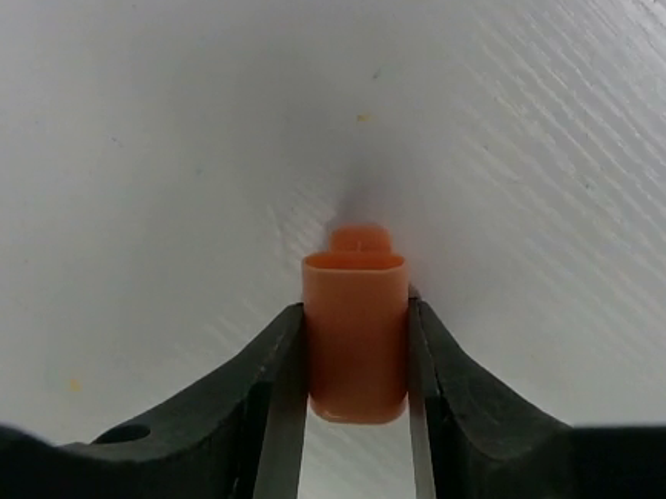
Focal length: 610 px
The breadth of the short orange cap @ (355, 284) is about 0.022 m.
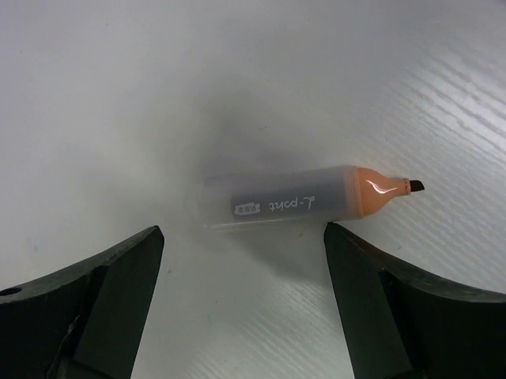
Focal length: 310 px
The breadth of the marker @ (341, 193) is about 0.023 m.
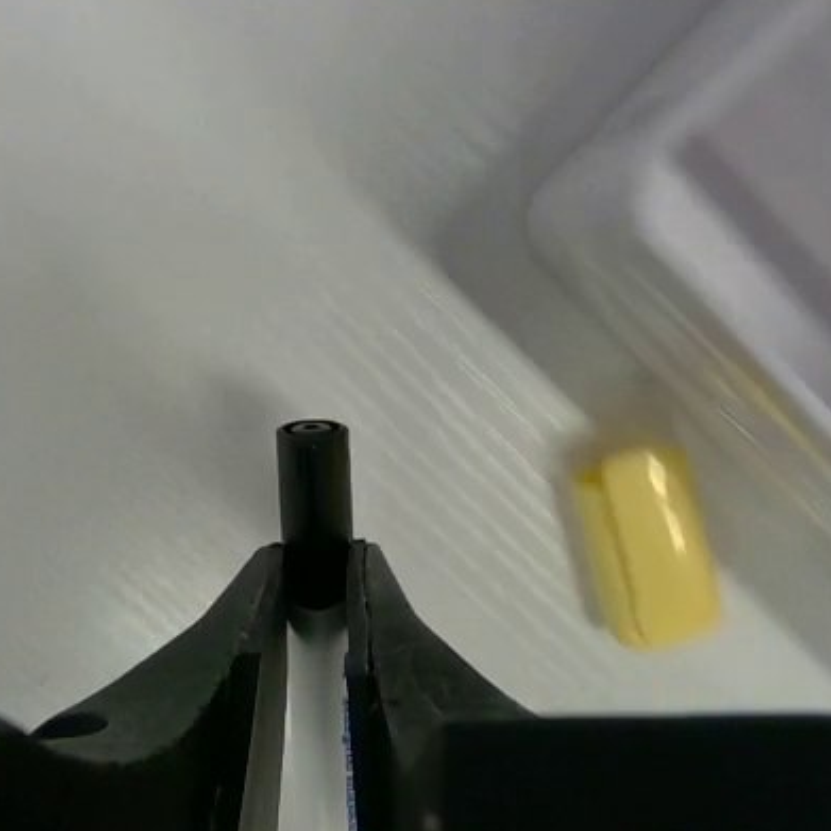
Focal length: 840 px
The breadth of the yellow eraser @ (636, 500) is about 0.023 m.
